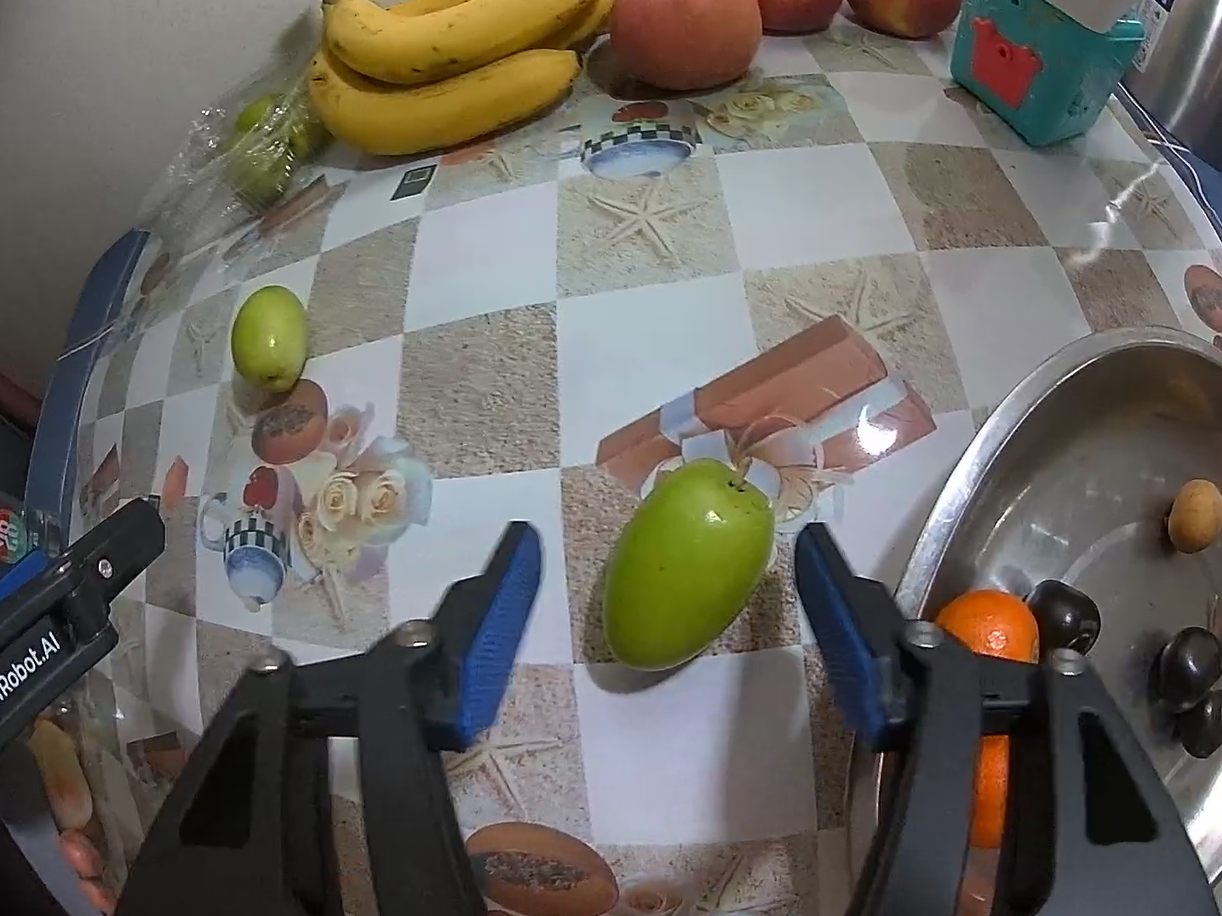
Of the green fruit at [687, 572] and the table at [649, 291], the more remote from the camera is the table.
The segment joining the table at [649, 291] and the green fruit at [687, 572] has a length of 10 centimetres.
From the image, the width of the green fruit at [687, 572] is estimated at 4 centimetres.
